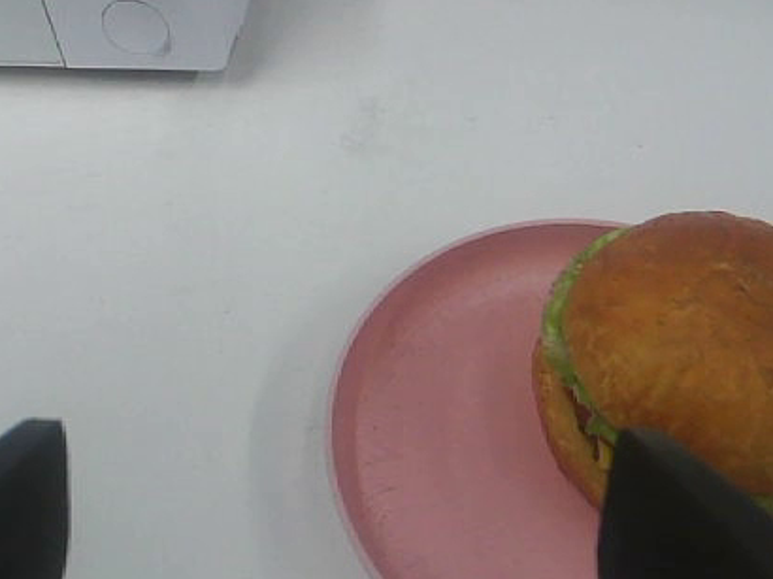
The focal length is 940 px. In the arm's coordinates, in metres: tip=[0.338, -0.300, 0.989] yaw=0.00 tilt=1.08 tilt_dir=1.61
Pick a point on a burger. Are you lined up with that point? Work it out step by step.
Burger: at (711, 347)
Going straight down, the gripper lands: below the image
Error right in the image ≈ 0.108 m
Error up in the image ≈ 0.113 m
Image right, in the arm's axes = (cos(yaw), sin(yaw)) = (cos(0.00), sin(0.00)) = (1.000, 0.000)
Image up, in the arm's axes = (-sin(yaw), cos(yaw)) = (0.000, 1.000)
Move = error right · image right + error up · image up = 0.108 · (1.000, 0.000) + 0.113 · (0.000, 1.000) = (0.108, 0.113) m
Target = tip + move = (0.338, -0.300) + (0.108, 0.113) = (0.446, -0.187) m
Length of the move = √(0.108² + 0.113²) = 0.156 m
Lined up (within 0.02 m)? 0.156 ≥ 0.02, so no
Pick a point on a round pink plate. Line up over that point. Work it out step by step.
Round pink plate: at (438, 472)
Going straight down, the gripper lands: below the image
Error right in the image ≈ 0.026 m
Error up in the image ≈ 0.123 m
Image right, in the arm's axes = (cos(yaw), sin(yaw)) = (cos(0.00), sin(0.00)) = (1.000, 0.000)
Image up, in the arm's axes = (-sin(yaw), cos(yaw)) = (0.000, 1.000)
Move = error right · image right + error up · image up = 0.026 · (1.000, 0.000) + 0.123 · (0.000, 1.000) = (0.026, 0.123) m
Target = tip + move = (0.338, -0.300) + (0.026, 0.123) = (0.364, -0.177) m
Length of the move = √(0.026² + 0.123²) = 0.126 m
Lined up before moving (within 0.02 m)? 0.126 ≥ 0.02, so no
